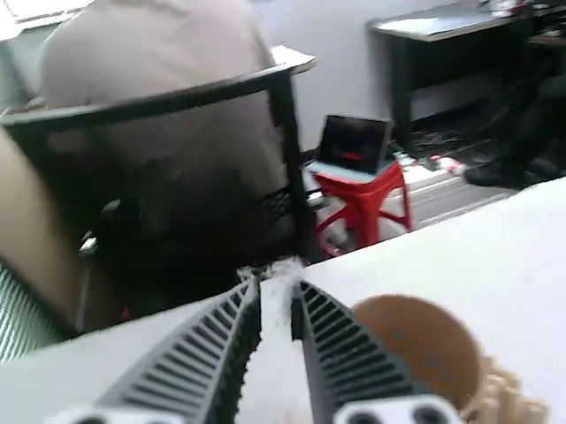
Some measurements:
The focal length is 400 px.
### As seen in the photo, which lies farther from the camera: the spot at pixel <514, 186> or the paper cup located at <416, 339>?
The spot at pixel <514, 186>.

### Would you say the spot at pixel <460, 367> lies more than 430 millimetres from where the camera is?
No.

### quick check: the spot at pixel <340, 259> or the spot at pixel <427, 177> closer to cam?
The spot at pixel <340, 259>.

### The spot at pixel <460, 367> to the spot at pixel <514, 186>, how far? No need to be exact. Spell it out.
One thousand nine hundred three millimetres.

### What is the distance between the camera and the spot at pixel <510, 225>? No need to be exact. Spell it out.
Five hundred forty millimetres.

### As seen in the photo, which lies farther from the camera: the spot at pixel <180, 284> or the spot at pixel <204, 21>?
The spot at pixel <180, 284>.

